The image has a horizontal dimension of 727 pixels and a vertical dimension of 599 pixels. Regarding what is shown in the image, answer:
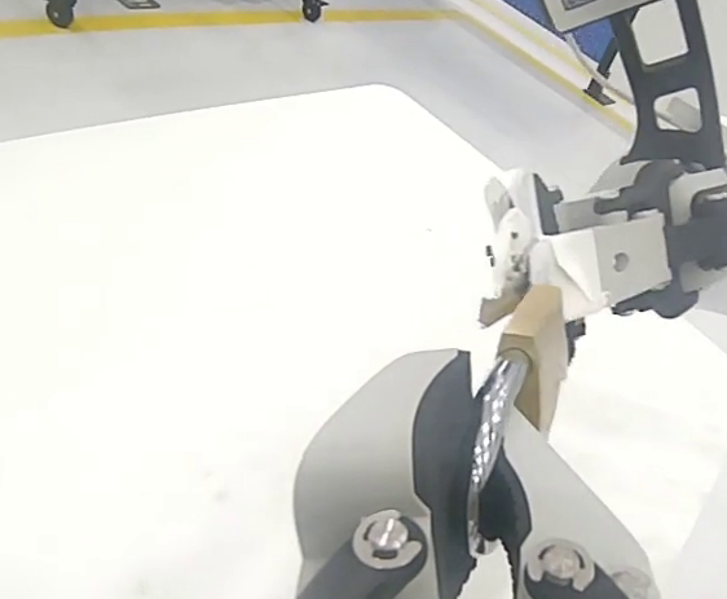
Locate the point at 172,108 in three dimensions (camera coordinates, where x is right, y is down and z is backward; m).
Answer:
(-0.531, -0.534, -1.997)

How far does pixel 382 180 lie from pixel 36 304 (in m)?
0.356

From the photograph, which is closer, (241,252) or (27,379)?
(27,379)

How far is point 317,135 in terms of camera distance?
715 millimetres

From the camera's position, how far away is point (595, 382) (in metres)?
0.548

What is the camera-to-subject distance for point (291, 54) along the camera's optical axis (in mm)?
2520

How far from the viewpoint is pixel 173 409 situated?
1.343 ft

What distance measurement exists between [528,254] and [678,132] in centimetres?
14.4

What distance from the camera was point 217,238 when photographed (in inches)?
21.38

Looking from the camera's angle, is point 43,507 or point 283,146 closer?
point 43,507

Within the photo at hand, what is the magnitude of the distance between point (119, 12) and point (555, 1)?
244.3 centimetres

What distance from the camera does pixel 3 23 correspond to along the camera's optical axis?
2.100m

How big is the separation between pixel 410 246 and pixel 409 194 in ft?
0.297

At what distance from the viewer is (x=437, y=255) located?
2.017 feet

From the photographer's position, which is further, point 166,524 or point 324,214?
point 324,214

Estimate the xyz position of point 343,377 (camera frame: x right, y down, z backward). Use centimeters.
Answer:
(-1.5, 5.7, -46.5)

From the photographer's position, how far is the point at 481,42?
3370 mm

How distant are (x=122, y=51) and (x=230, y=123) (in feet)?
5.560

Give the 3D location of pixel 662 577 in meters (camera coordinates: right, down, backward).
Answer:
(0.222, 0.206, -0.408)

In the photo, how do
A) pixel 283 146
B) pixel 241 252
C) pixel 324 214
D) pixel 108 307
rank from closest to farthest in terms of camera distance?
1. pixel 108 307
2. pixel 241 252
3. pixel 324 214
4. pixel 283 146

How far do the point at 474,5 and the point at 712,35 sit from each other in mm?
1323

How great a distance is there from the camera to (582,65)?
10.537 feet

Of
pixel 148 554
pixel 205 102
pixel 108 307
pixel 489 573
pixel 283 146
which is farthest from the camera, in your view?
pixel 205 102
